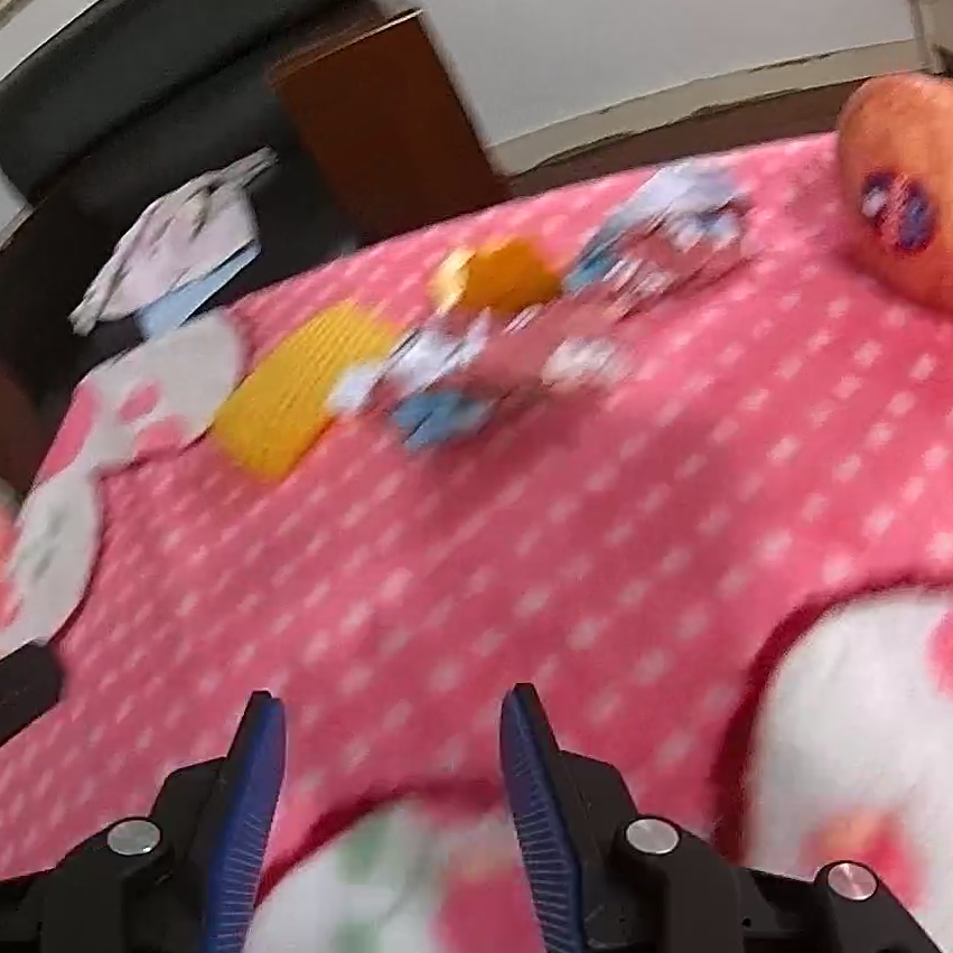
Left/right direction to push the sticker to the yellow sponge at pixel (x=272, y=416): left.
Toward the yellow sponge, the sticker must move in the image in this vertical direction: down.
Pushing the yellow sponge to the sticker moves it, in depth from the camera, closer
